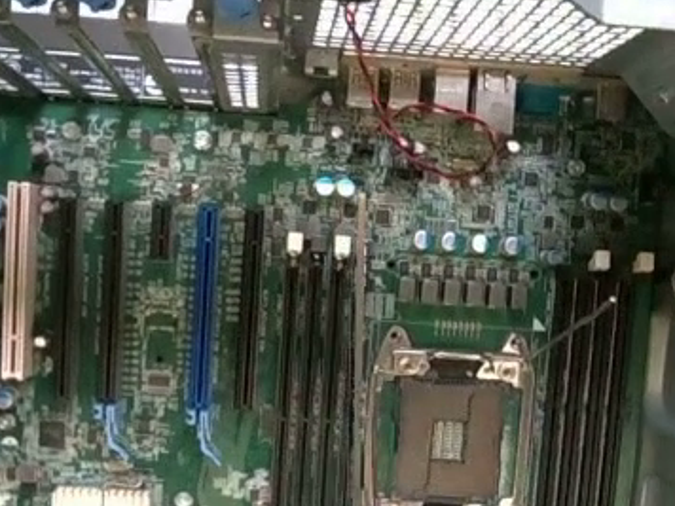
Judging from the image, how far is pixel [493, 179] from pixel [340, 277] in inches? 3.3 in
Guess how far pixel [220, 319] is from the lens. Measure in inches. 13.3 in
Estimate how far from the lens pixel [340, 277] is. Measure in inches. 13.4 in
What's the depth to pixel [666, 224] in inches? 13.9 in
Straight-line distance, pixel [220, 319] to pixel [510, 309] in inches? 5.3 in
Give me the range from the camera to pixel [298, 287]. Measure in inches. 13.3 in
